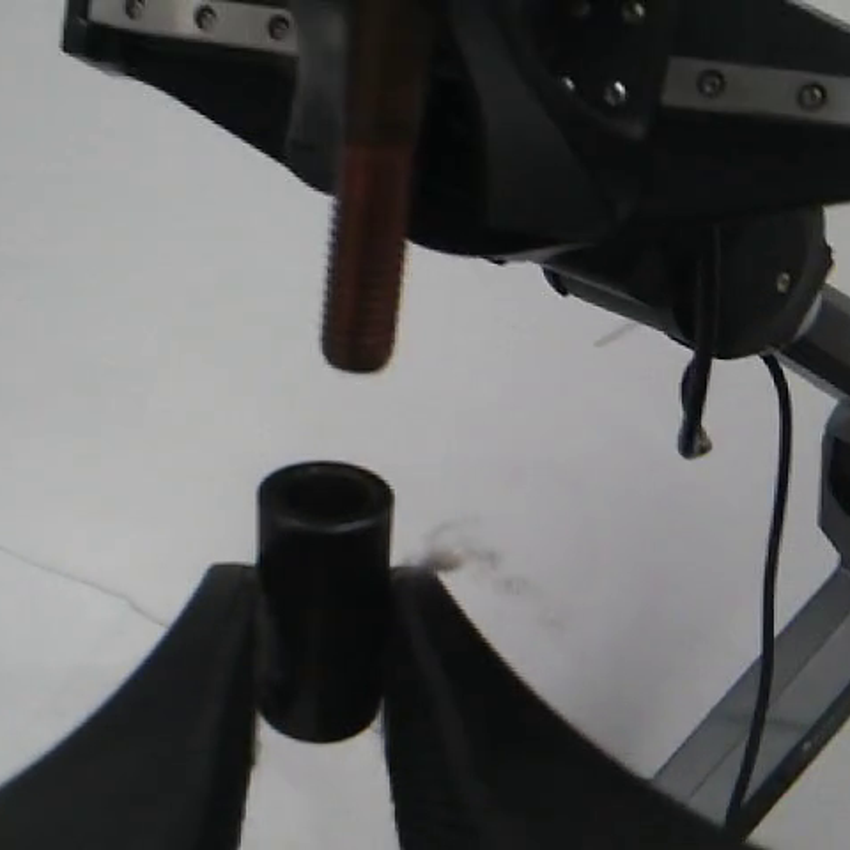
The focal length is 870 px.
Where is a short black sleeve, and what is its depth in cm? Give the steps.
Position in the image: (324, 595)
Endpoints: (325, 463), (325, 742)
Span in pixels = 742 − 463 = 279 px
Real span ≈ 3.6 cm
Distance from the camera = focal length × real span ÷ span in pixels = 870 × 3.6 ÷ 279 = 11.2 cm
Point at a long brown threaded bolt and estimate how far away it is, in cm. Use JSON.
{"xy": [365, 215], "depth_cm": 10.9}
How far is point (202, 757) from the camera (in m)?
0.075
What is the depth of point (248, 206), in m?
0.657
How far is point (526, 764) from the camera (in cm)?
7.2
